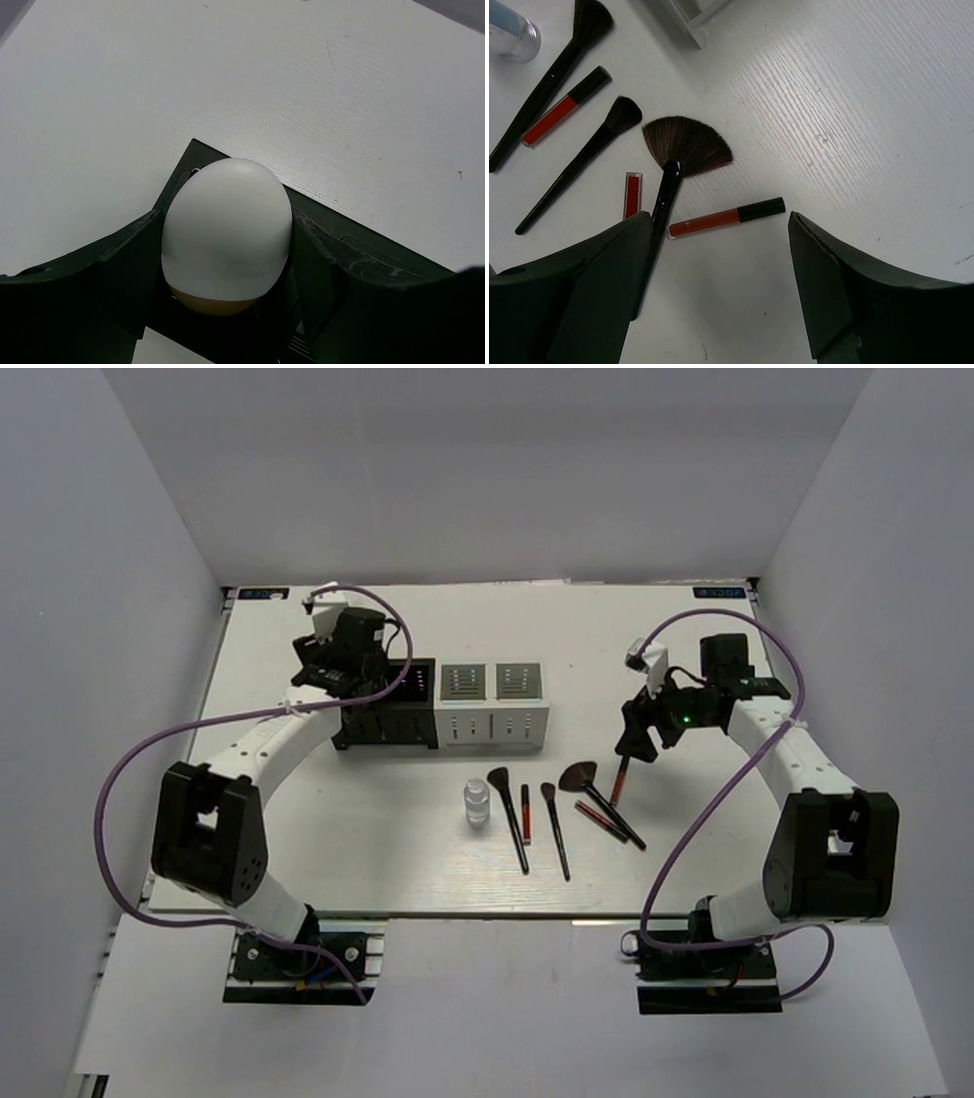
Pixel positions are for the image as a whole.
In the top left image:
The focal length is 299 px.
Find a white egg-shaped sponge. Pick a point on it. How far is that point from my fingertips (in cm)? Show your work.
Where the fingertips would meet: at (225, 218), depth ≈ 14.9 cm
White egg-shaped sponge: at (226, 216), depth ≈ 13.0 cm
Ahead = object depth − fingertip depth = 13.0 − 14.9 = -1.9 cm
Right of the fingertips ≈ 0.1 cm
Down from the fingertips ≈ -0.3 cm
Total distance = √(ahead² + right² + down²) = √((-1.9)² + 0.1² + (-0.3)²) = 1.9 cm
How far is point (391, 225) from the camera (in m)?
0.305
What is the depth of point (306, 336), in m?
0.113
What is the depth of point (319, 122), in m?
0.320
